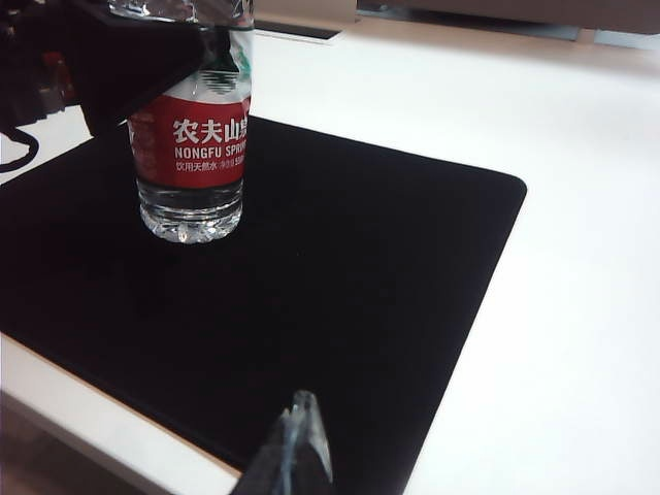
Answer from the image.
Pixel (604, 477) sits 19 centimeters from the camera.
The z-distance from the camera to pixel (415, 44) is 63 centimeters.
The range from the camera to pixel (135, 155) is 27 centimeters.
Along the viewing axis, pixel (426, 282) lies beyond pixel (205, 370) by 5 centimeters.
